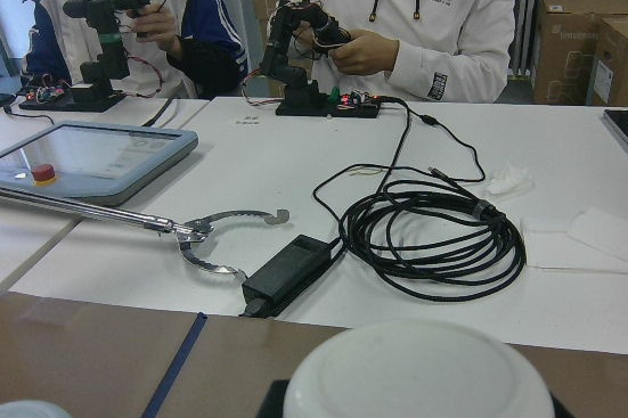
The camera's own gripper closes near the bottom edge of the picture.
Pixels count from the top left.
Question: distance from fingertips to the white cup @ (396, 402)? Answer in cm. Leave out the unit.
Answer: 5.5

